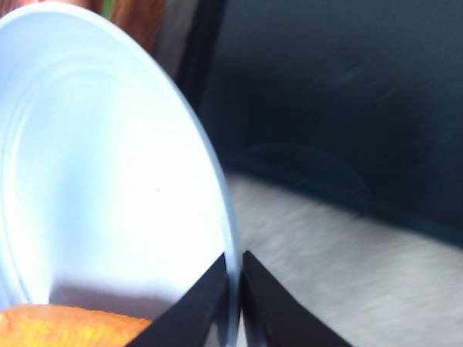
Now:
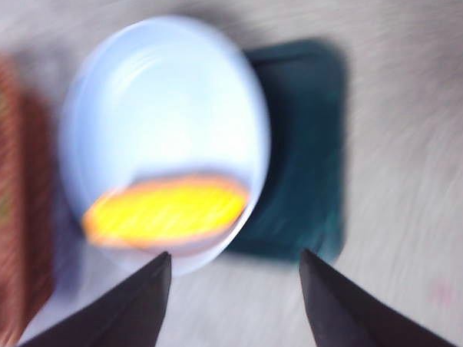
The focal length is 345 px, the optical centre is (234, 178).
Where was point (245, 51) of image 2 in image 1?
out of view
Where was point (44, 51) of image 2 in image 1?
out of view
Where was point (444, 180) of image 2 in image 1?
out of view
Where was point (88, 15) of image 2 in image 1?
out of view
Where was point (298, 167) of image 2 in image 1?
out of view
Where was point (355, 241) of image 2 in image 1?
out of view
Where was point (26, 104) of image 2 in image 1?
out of view
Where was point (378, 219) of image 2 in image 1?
out of view
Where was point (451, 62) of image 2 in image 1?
out of view
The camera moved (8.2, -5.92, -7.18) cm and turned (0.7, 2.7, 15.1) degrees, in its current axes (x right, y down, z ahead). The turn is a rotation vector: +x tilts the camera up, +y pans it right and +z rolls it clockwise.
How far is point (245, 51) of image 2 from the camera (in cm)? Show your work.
Match in image 1: out of view, so can't triangulate
Depth by eye ~ 26.0 cm
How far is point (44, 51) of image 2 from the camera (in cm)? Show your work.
Match in image 1: out of view, so can't triangulate
Depth by eye ~ 37.3 cm
